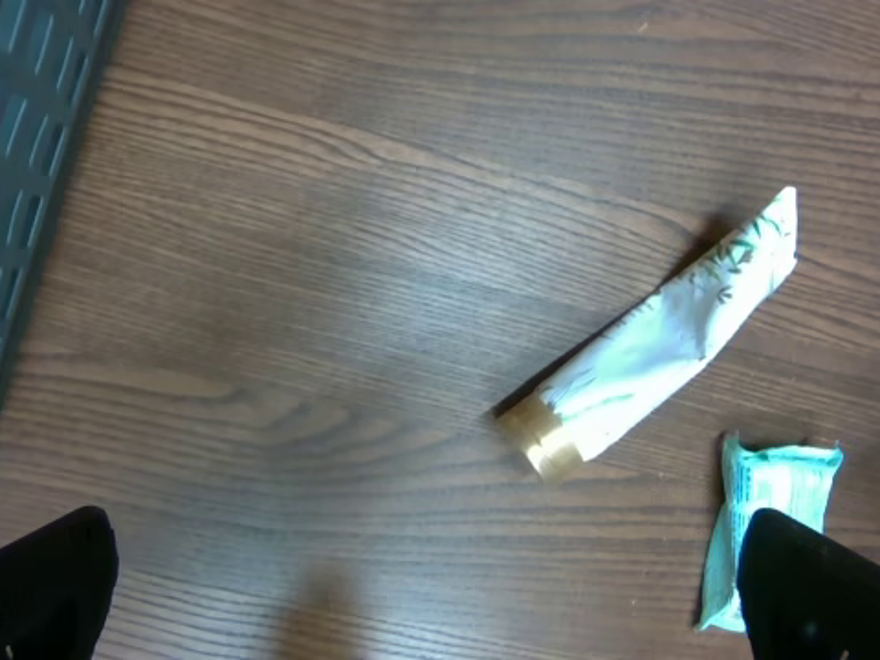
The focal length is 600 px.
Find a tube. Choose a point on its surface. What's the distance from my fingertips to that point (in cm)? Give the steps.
Where the fingertips would meet: pixel (413, 542), depth: about 9.5 cm
Tube: pixel (655, 349), depth: about 33.8 cm
Ahead = object depth - fingertip depth = 33.8 - 9.5 = 24.3 cm
Right of the fingertips: about 13.5 cm
Down from the fingertips: about -2.4 cm
Distance = sqrt(ahead^2 + right^2 + down^2) = sqrt(24.3^2 + 13.5^2 + (-2.4)^2) = 27.9 cm
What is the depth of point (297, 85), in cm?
34.3
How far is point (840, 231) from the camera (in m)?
0.38
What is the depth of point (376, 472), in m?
0.36
